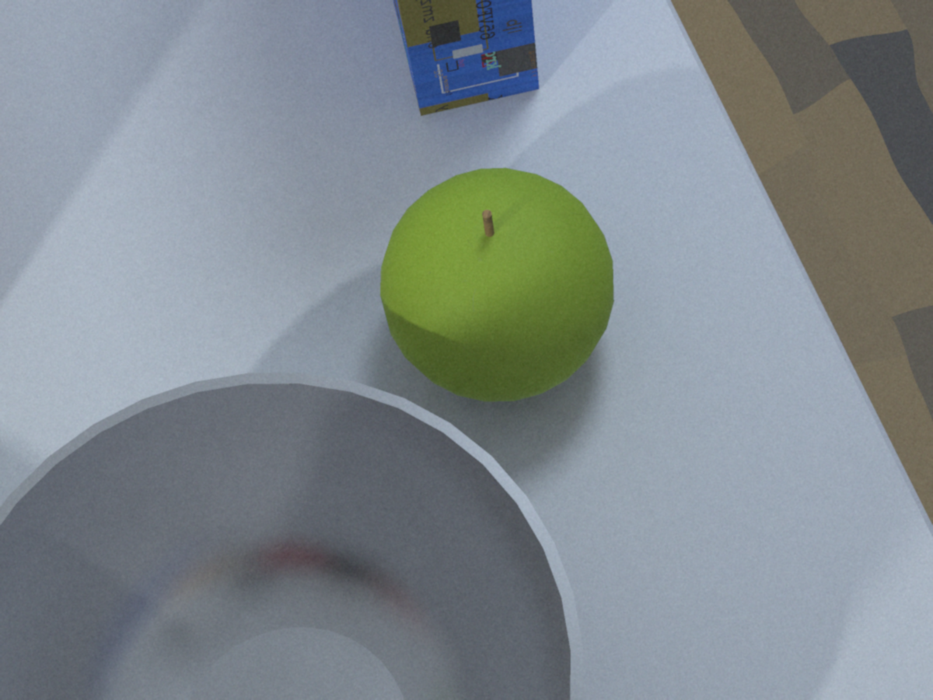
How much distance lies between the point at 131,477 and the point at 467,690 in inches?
4.10

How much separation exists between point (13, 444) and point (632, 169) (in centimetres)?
20.1

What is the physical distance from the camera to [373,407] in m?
0.485

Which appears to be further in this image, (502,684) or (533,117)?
(533,117)

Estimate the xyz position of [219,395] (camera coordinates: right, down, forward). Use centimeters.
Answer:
(-6.3, 1.2, 48.9)

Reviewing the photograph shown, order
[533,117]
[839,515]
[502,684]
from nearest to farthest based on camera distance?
1. [502,684]
2. [839,515]
3. [533,117]

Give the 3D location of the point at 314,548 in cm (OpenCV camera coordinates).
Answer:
(-4.1, 5.4, 52.3)

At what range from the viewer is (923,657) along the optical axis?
0.510 m

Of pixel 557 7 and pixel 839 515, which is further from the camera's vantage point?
pixel 557 7

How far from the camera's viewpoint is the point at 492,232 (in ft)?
1.658

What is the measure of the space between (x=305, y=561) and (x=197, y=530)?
30 millimetres

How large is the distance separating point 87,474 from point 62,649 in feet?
0.160

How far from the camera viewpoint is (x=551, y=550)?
18.13 inches

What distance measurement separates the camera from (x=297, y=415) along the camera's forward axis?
498 mm

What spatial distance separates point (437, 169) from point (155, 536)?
5.80 inches

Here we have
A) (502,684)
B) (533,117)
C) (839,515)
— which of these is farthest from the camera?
(533,117)

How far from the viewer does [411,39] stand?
55.7cm

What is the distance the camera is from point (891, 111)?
139.5cm

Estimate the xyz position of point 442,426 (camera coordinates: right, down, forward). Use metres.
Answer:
(-0.006, 0.019, 0.477)

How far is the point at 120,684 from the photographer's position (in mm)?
513

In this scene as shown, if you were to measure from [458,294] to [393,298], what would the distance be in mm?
23

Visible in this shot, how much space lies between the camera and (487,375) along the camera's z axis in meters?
0.514
